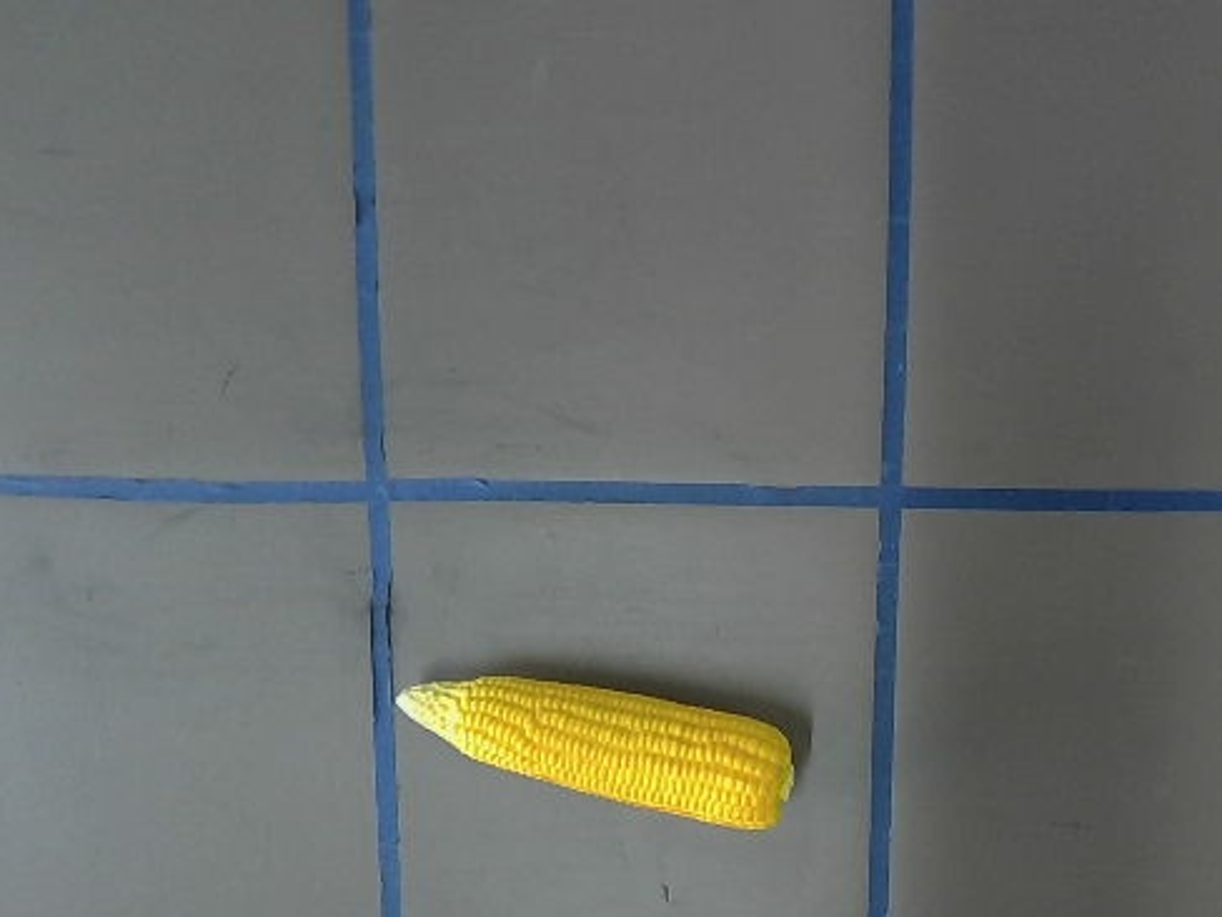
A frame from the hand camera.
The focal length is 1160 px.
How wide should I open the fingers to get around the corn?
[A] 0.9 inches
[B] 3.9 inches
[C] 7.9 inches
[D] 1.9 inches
[D] 1.9 inches
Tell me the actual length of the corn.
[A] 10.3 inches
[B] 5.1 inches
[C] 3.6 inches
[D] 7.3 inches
[D] 7.3 inches
